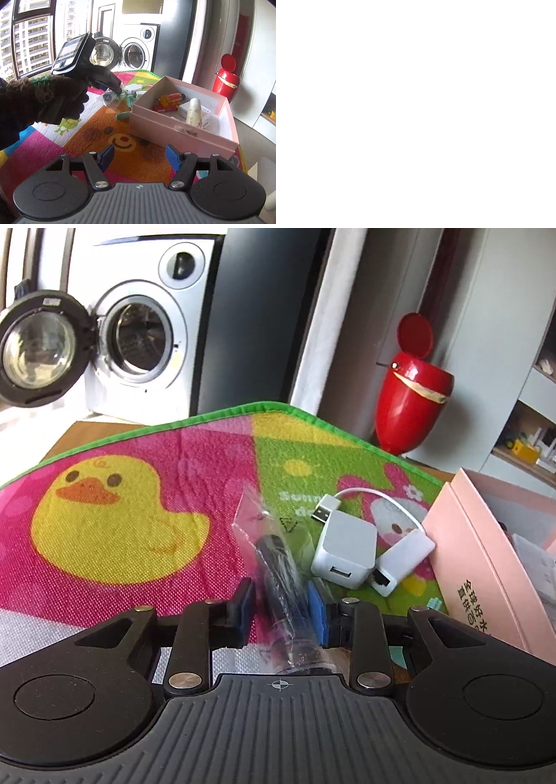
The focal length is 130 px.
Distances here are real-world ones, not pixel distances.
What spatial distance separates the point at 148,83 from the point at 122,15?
4.897 feet

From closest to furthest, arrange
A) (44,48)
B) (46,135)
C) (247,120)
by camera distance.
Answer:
(46,135)
(247,120)
(44,48)

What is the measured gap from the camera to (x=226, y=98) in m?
0.30

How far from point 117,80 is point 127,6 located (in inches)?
66.92

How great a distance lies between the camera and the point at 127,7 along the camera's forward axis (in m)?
1.26

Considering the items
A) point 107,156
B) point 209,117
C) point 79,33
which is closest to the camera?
point 107,156

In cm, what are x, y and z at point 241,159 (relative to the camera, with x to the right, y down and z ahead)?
(25.0, 10.8, 23.2)

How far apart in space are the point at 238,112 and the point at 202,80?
66.5 centimetres

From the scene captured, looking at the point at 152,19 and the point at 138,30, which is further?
the point at 138,30

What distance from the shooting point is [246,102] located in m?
1.17

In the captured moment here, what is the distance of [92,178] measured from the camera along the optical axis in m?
0.06

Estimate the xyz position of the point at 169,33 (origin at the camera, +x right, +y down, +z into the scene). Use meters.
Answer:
(0.291, -0.819, 1.060)

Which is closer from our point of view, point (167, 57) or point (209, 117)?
point (209, 117)

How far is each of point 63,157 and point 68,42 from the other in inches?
9.27

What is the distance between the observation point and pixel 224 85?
95.5 cm

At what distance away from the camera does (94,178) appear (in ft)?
0.20

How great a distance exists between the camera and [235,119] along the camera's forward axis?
1.33 meters

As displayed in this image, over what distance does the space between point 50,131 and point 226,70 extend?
144.1 cm

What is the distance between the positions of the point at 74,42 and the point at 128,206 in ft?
0.85

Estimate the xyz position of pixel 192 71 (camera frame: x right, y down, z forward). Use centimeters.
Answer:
(50.3, -42.9, 110.8)

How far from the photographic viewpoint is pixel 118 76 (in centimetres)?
49.2

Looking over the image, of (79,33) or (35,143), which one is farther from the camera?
(79,33)

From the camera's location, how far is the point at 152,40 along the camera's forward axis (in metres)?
1.19
